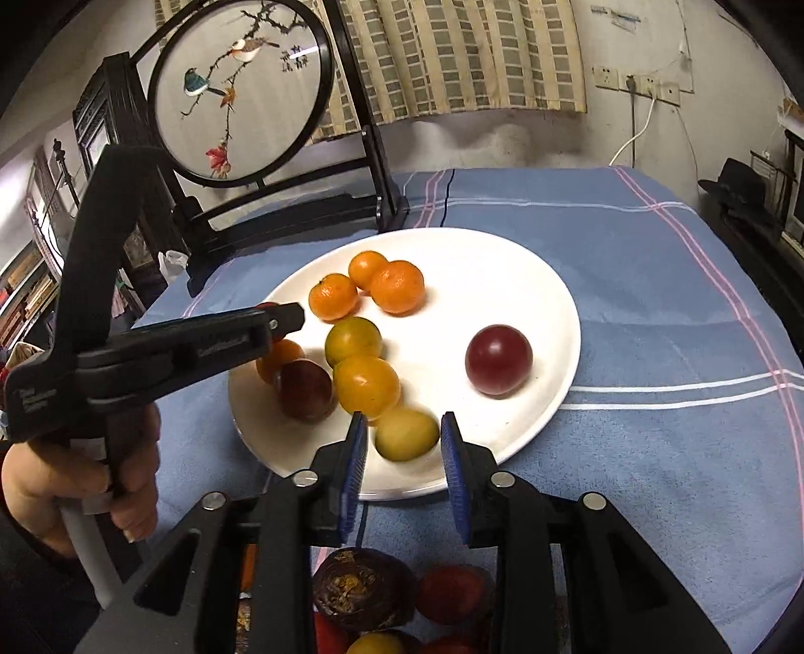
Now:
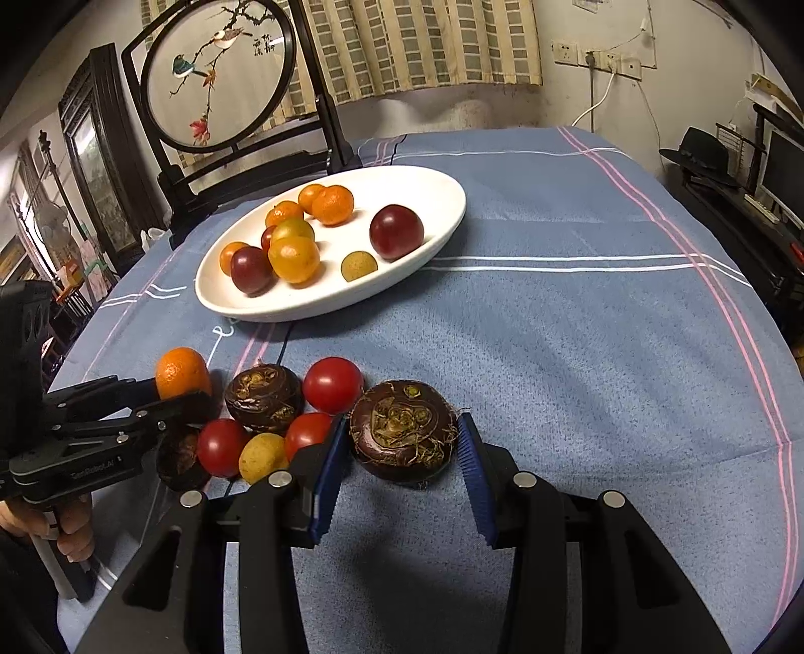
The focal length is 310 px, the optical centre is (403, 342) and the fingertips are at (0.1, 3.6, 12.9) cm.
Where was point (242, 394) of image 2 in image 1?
[340, 604]
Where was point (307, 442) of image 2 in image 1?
out of view
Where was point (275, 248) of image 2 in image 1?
[342, 375]
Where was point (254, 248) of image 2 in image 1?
[309, 364]
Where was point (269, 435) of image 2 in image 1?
[377, 637]
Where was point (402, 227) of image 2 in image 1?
[512, 358]
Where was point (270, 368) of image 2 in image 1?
[366, 567]
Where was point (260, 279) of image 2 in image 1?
[318, 407]
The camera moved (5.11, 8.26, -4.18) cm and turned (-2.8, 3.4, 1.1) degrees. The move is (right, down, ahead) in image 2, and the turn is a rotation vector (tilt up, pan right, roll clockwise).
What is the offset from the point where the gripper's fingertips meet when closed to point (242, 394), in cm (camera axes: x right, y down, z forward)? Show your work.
Same point in image 1: (340, 604)
Lens distortion: too large to triangulate
Depth by eye ≈ 14.3 cm
Right of the camera ≈ -8.3 cm
Down from the camera ≈ 2.7 cm
Offset = (right, down, depth) - fingertips = (-8.3, 2.7, 14.3) - (0.1, 3.6, 12.9) = (-8.4, -0.9, 1.4) cm
Between the fingers? no
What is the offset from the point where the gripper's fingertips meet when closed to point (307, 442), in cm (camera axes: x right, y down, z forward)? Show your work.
Same point in image 1: out of view, so can't triangulate
Depth by eye ≈ 12.1 cm
Right of the camera ≈ -4.0 cm
Down from the camera ≈ 4.2 cm
Offset = (right, down, depth) - fingertips = (-4.0, 4.2, 12.1) - (0.1, 3.6, 12.9) = (-4.1, 0.6, -0.8) cm
Between the fingers? maybe
